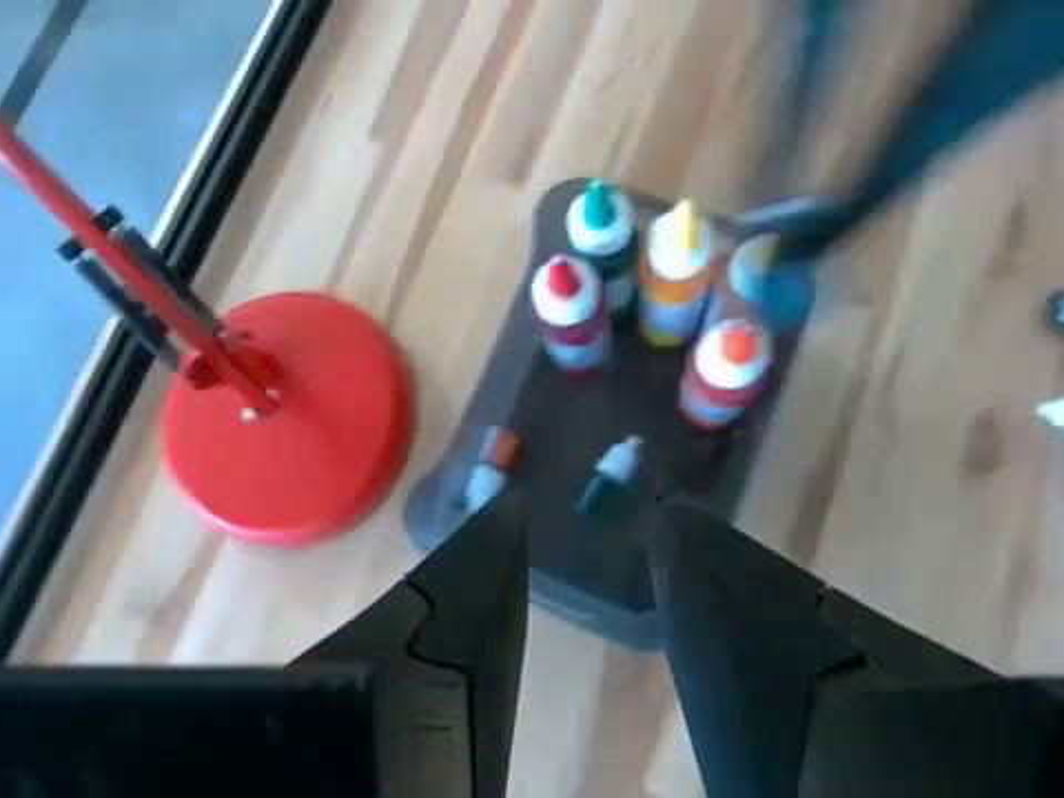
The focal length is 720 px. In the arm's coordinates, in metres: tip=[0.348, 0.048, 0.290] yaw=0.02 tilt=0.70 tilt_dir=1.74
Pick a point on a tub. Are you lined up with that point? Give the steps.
Tub: at (635, 400)
Where the gripper would land if lowered straight down: (626, 623)
Error right in the picture ≈ 0.010 m
Error up in the picture ≈ 0.119 m
Picture right, in the arm's axes = (cos(yaw), sin(yaw)) = (cos(0.02), sin(0.02)) = (1.000, 0.020)
Picture up, in the arm's axes = (-sin(yaw), cos(yaw)) = (-0.020, 1.000)
Move = error right × picture right + error up × picture up = 0.010 × (1.000, 0.020) + 0.119 × (-0.020, 1.000) = (0.008, 0.119) m
New position = tip + move = (0.348, 0.048) + (0.008, 0.119) = (0.356, 0.167) m
Distance to move = √(0.008² + 0.119²) = 0.119 m
Lined up (within 0.02 m)? 0.119 ≥ 0.02, so no
